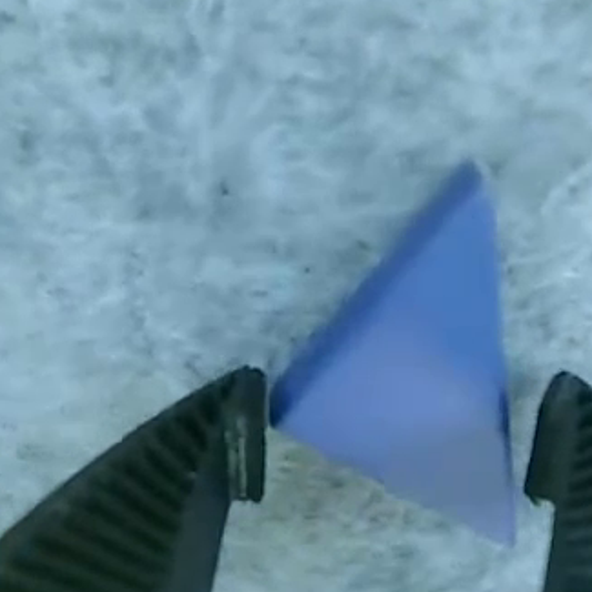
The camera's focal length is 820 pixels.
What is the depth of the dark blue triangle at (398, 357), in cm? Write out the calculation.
True size ≈ 3.2 cm
Edges: (289, 364), (503, 351)
Apparent size = √((503 - 289)² + (364 - 351)²) = 214 px
Depth = focal length · true size / apparent size = 820 · 3.2 / 214 = 12.3 cm
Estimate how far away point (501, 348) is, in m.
0.118
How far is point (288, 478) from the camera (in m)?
0.139
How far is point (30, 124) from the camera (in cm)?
10.8
